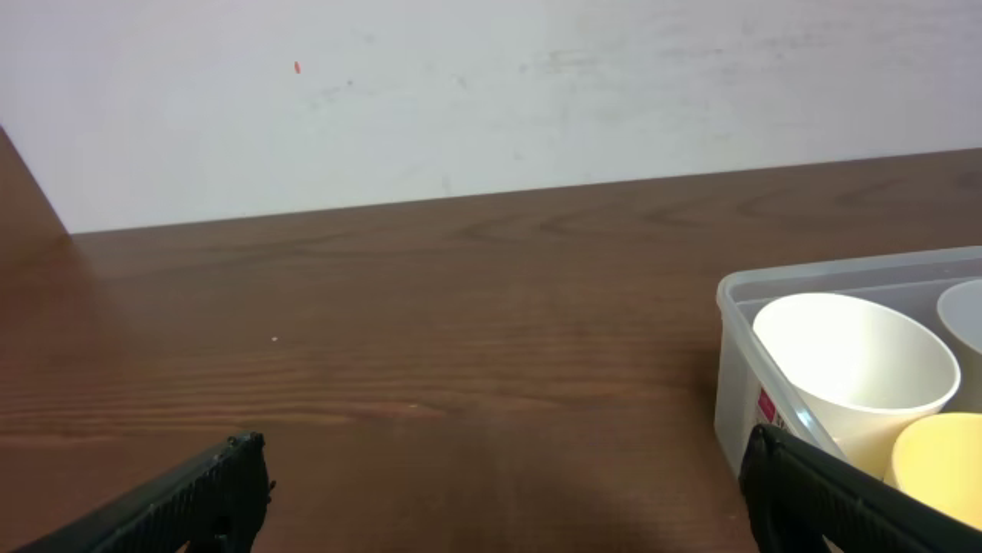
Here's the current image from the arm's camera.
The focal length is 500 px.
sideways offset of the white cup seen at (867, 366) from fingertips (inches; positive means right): 6.8
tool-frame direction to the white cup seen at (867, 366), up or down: down
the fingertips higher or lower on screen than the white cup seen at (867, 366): lower
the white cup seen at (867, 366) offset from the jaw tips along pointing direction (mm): 115
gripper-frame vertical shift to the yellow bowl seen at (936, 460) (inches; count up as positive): -2.6
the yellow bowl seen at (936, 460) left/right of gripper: right
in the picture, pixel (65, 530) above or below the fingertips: below
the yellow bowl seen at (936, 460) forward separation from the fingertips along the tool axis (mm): 61
